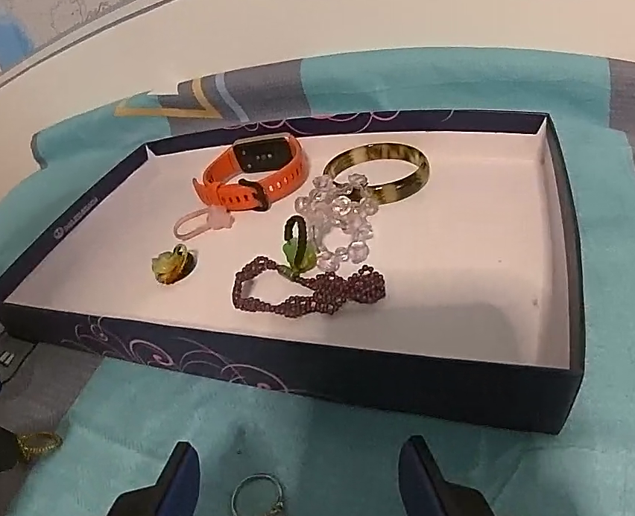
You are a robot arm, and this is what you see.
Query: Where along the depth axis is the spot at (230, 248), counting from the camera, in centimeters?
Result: Approximately 24.2cm.
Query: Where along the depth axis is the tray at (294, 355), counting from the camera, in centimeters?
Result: Somewhere near 13.9cm.
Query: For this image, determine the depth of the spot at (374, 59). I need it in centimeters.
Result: It's about 35.5cm away.
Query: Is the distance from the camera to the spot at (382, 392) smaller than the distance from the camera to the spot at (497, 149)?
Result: yes
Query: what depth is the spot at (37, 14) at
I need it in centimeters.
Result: I'd estimate 44.1cm.
